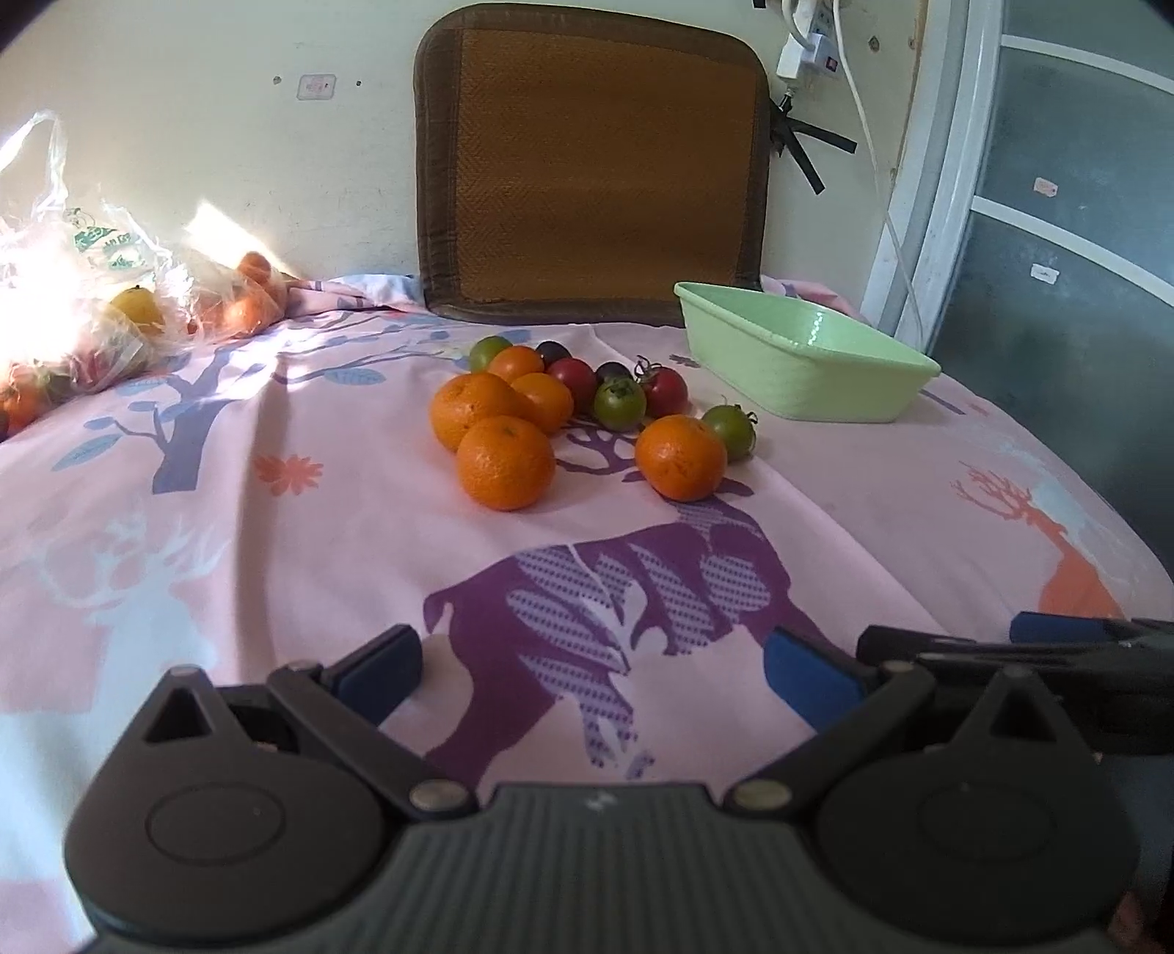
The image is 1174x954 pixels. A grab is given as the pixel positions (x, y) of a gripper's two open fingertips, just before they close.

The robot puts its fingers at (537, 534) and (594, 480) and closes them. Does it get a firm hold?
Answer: No

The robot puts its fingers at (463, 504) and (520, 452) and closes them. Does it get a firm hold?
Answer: Yes

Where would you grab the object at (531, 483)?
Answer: [[440, 462], [575, 499]]

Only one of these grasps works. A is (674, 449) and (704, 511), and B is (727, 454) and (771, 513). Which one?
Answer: A

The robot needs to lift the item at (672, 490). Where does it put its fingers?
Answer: [[601, 448], [733, 520]]

